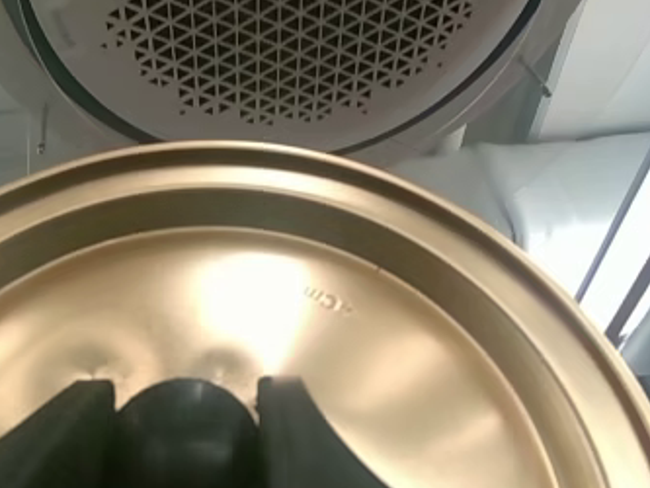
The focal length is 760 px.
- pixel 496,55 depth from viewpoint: 124 centimeters
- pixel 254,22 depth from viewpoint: 107 centimeters
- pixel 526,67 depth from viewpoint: 127 centimeters
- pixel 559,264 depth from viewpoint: 191 centimeters
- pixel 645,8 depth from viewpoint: 148 centimeters
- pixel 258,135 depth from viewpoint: 123 centimeters
